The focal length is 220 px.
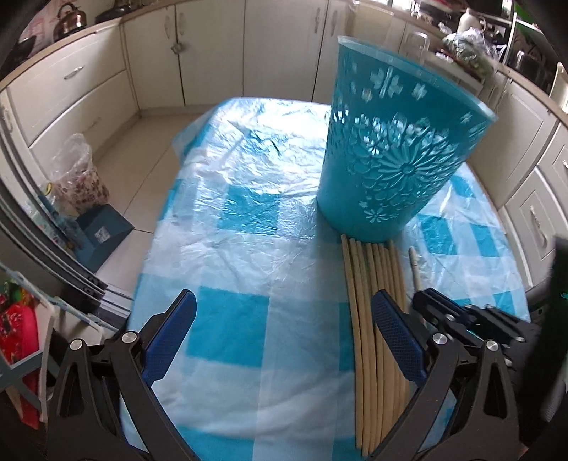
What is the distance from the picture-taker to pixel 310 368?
0.132 metres

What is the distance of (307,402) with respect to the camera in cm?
11.6

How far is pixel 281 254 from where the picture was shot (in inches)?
7.26

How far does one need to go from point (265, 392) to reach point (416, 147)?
0.181m

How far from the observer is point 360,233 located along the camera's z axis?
0.622 feet

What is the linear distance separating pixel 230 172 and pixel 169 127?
1.120m

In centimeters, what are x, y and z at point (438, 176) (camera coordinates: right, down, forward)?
(10.4, -3.6, 11.6)

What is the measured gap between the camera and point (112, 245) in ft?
1.965

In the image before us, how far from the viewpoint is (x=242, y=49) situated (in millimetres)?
776

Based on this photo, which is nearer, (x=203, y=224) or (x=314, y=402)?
(x=314, y=402)

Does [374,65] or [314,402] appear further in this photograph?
[314,402]

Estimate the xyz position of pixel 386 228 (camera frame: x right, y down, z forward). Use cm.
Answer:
(9.1, -0.2, 17.6)

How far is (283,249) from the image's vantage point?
0.187 metres

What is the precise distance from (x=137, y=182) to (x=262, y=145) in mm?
809

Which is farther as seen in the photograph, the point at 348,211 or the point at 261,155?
the point at 261,155

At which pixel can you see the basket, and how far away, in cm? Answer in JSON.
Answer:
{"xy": [398, 149], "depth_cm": 10.9}

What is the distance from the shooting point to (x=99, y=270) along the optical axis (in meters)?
0.553

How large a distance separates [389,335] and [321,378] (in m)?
0.071
